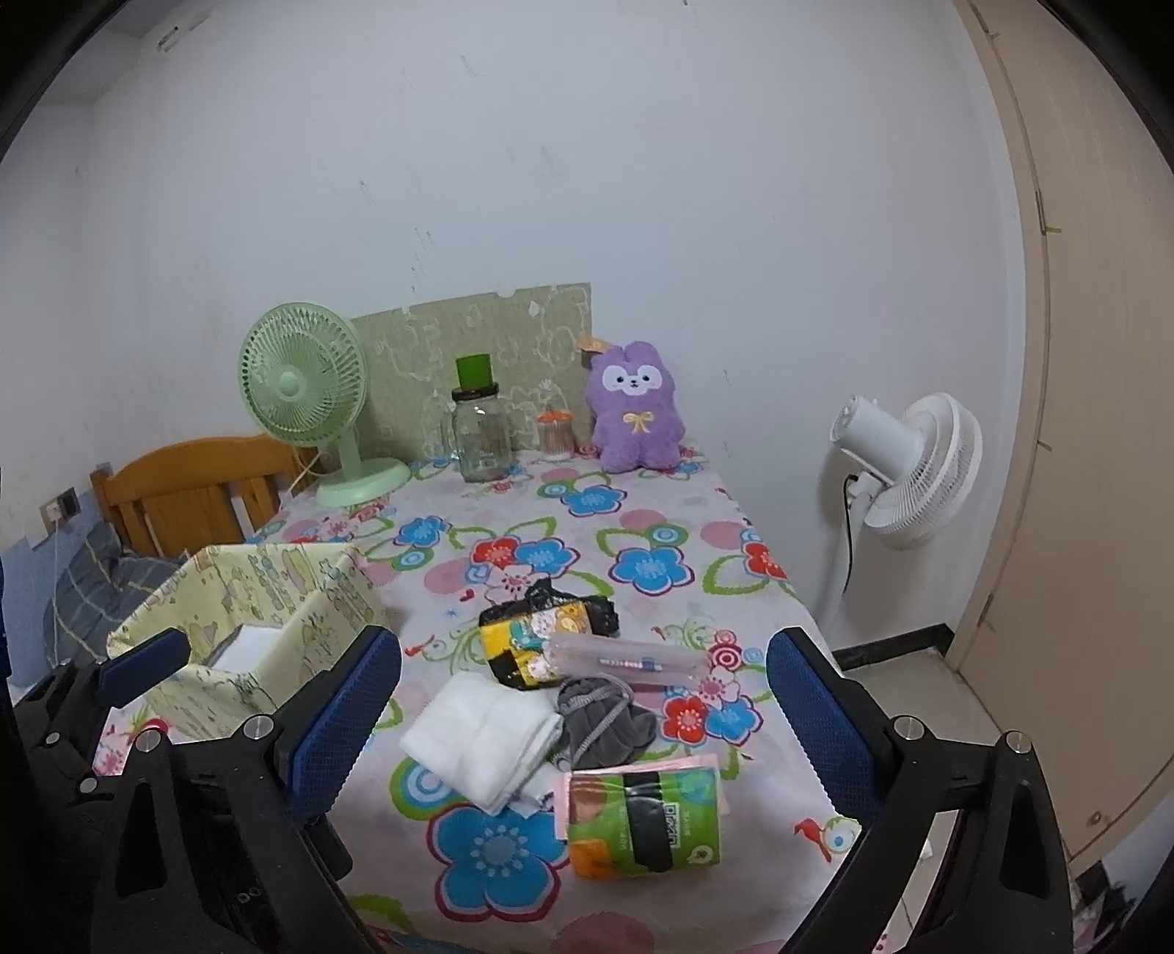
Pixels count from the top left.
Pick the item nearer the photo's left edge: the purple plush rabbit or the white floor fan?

the purple plush rabbit

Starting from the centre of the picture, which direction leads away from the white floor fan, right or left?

left

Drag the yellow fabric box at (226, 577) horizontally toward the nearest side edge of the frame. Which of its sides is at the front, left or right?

left

